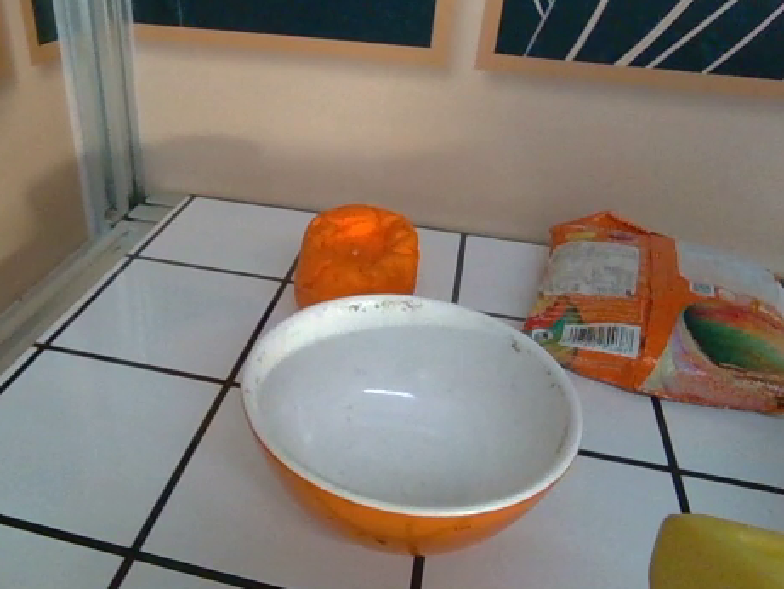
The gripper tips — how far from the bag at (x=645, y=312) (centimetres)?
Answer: 29.2 cm
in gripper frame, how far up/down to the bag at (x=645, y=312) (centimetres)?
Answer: down by 7.9 cm
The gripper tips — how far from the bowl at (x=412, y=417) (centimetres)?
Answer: 18.0 cm
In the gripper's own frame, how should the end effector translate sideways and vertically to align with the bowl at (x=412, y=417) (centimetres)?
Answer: right by 4.1 cm, down by 8.8 cm
